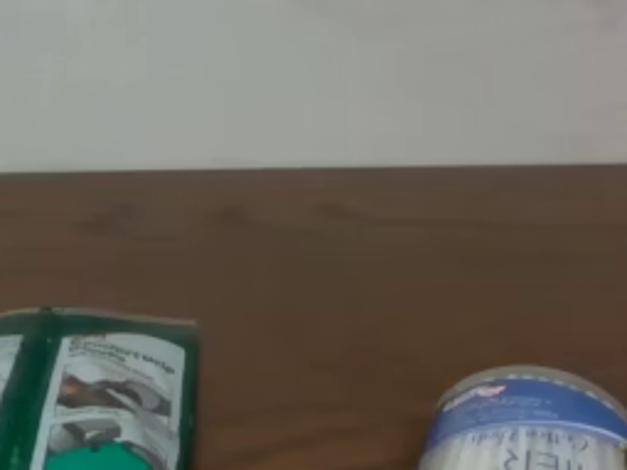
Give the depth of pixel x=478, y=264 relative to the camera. ~0.54 meters
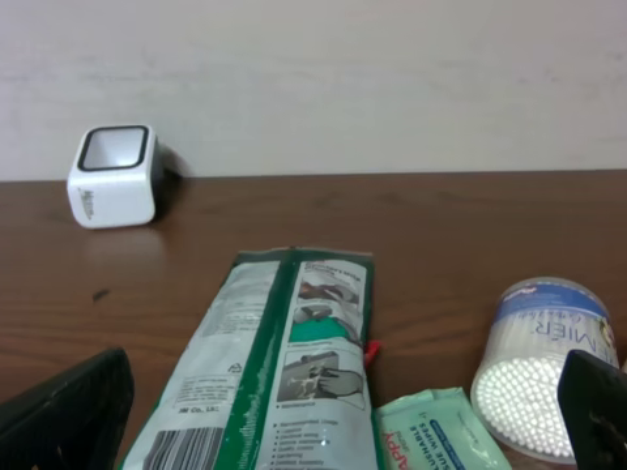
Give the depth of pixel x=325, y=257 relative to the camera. ~0.40 meters
